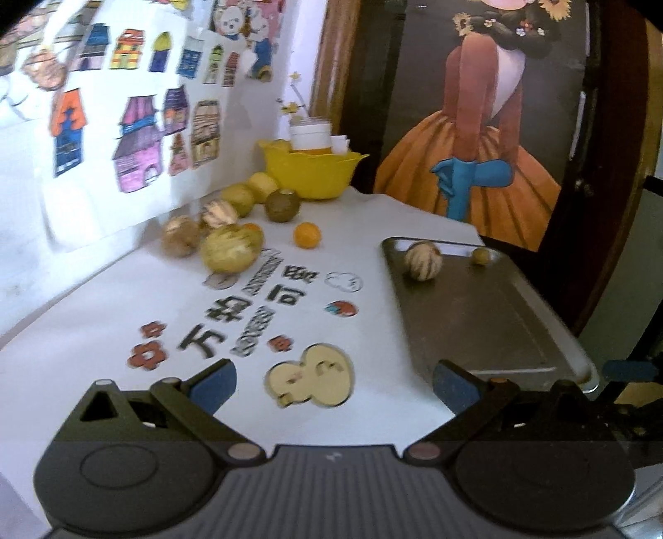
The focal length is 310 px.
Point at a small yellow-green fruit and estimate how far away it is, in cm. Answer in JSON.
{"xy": [238, 193], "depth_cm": 43.3}
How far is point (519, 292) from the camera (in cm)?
36.5
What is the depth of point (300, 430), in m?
0.174
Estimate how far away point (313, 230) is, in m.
0.389
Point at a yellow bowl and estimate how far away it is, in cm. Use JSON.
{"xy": [314, 176], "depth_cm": 53.2}
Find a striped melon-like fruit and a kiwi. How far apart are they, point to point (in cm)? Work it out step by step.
Striped melon-like fruit: pixel (422, 257), depth ≈ 35.3 cm
Kiwi: pixel (281, 205), depth ≈ 44.6 cm
Gap across the image ≈ 20.3 cm
Depth gap = 44.6 - 35.3 = 9.3 cm
Distance = √(gap across the image² + depth gap²) = √(20.3² + 9.3²) = 22.3 cm
